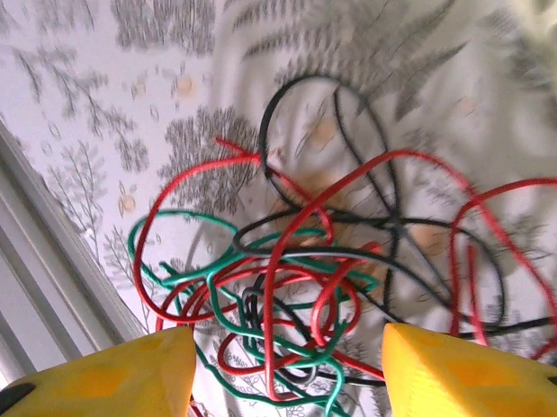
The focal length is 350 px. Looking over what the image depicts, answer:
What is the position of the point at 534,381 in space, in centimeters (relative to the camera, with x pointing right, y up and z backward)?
(4.5, -3.1, -6.1)

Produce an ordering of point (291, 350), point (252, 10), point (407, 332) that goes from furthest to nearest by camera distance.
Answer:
point (252, 10)
point (291, 350)
point (407, 332)

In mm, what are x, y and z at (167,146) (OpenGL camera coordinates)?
(-60, 34, -192)

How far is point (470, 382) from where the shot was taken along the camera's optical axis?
71 mm

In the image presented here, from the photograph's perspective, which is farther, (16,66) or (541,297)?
(16,66)

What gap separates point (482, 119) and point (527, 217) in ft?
0.17

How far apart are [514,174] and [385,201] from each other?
6.0 centimetres

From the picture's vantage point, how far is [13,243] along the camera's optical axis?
208mm

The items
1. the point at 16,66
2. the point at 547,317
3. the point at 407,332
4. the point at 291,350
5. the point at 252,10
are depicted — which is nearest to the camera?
the point at 407,332

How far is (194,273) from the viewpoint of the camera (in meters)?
0.17

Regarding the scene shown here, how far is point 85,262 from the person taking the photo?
0.656 ft

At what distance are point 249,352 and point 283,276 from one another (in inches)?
1.58

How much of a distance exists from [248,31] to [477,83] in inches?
4.62

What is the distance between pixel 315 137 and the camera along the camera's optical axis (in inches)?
6.98

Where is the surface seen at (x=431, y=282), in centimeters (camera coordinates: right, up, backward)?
(7.3, -3.6, -16.6)

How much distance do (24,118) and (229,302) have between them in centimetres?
16.3

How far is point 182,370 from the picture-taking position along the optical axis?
8.3 centimetres

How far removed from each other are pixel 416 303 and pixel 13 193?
23.4cm

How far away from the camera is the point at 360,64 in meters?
0.17

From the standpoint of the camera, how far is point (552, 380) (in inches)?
2.39

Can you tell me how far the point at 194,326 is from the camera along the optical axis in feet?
0.61

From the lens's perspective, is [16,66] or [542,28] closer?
[542,28]
